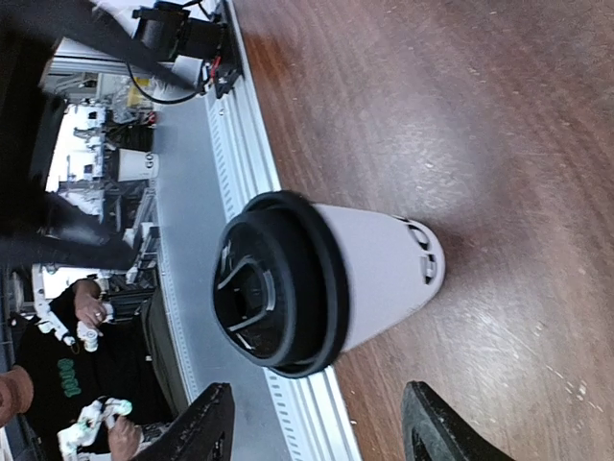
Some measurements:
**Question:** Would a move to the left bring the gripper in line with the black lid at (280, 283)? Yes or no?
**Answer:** yes

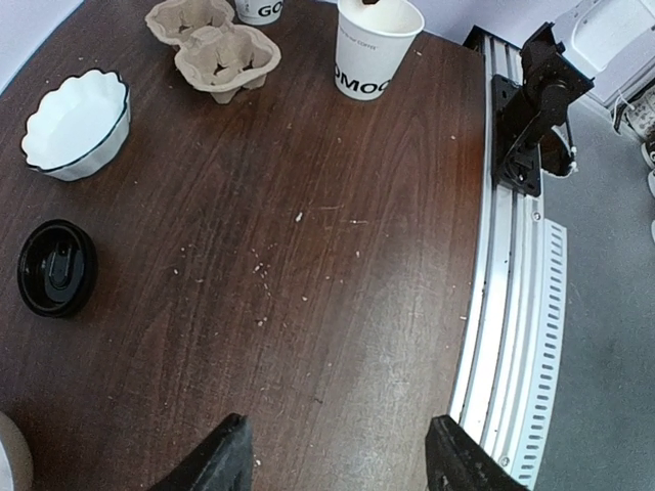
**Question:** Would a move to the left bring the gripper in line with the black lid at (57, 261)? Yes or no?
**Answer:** yes

